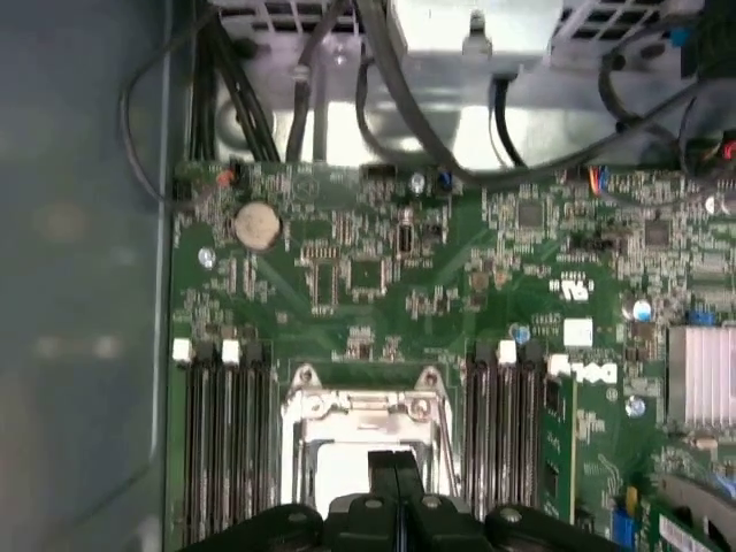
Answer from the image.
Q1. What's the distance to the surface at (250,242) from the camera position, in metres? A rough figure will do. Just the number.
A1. 0.20

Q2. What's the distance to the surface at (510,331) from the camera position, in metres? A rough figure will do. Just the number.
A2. 0.20

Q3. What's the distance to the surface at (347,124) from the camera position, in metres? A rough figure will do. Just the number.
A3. 0.22

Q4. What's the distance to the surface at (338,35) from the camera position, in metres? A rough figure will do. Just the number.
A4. 0.21

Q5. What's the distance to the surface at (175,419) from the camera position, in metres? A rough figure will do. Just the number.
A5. 0.20

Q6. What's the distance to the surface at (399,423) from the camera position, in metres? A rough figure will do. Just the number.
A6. 0.20

